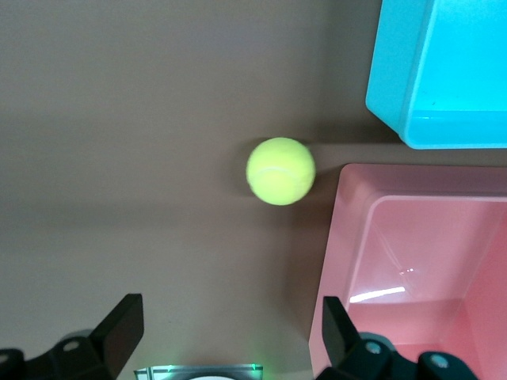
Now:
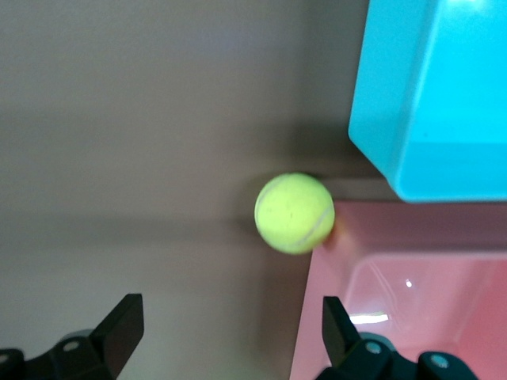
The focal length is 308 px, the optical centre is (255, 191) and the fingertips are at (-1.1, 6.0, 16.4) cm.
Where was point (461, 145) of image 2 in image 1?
[466, 112]
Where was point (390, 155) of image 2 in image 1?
[401, 114]
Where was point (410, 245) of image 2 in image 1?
[418, 192]
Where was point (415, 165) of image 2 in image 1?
[423, 126]
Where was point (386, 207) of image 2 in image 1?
[399, 167]
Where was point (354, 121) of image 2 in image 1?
[370, 92]
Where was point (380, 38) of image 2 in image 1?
[390, 28]
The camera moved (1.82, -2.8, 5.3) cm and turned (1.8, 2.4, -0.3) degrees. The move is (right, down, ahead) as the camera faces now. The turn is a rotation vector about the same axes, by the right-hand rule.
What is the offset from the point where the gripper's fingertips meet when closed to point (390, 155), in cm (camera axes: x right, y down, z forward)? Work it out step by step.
In image 1: (401, 114)
Lens distortion: small
With the camera's turn undone = (401, 114) rotated by (-1.8, -2.4, 0.3) degrees = (385, 126)
Shift in y = 126 − 155 = -29 px
Pixels from centre = 126 − 191 = -65 px
Depth = (focal length × move down − pixels from centre × move ahead) / shift = (308 × (-2.8) − (-65) × 5.3) / (-29) = (-862.4 − (-344.5)) / (-29) = -517.9 / (-29) = 17.9 cm
Right of the camera = (x − centre x) × depth / focal length = (390 − 255) × 17.9 / 308 = 7.8 cm
Down from the camera = (y − centre y) × depth / focal length = (155 − 191) × 17.9 / 308 = -2.1 cm
From the fingertips = (right, down, depth) − fingertips = (7.8, -2.1, 17.9) − (-1.1, 6.0, 16.4) = (8.9, -8.1, 1.5) cm
Would the fingertips close on that exact spot? no
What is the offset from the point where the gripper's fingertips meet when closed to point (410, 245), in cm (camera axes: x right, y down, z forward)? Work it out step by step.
In image 1: (418, 192)
Lens distortion: small
With the camera's turn undone = (418, 192) rotated by (-1.8, -2.4, 0.3) degrees = (402, 202)
Shift in y = 202 − 245 = -43 px
Pixels from centre = 202 − 191 = 11 px
Depth = (focal length × move down − pixels from centre × move ahead) / shift = (308 × (-2.8) − 11 × 5.3) / (-43) = (-862.4 − 58.3) / (-43) = -920.7 / (-43) = 21.4 cm
Right of the camera = (x − centre x) × depth / focal length = (410 − 255) × 21.4 / 308 = 10.8 cm
Down from the camera = (y − centre y) × depth / focal length = (245 − 191) × 21.4 / 308 = 3.8 cm
From the fingertips = (right, down, depth) − fingertips = (10.8, 3.8, 21.4) − (-1.1, 6.0, 16.4) = (11.9, -2.2, 5.0) cm
Would the fingertips close on that exact spot? no
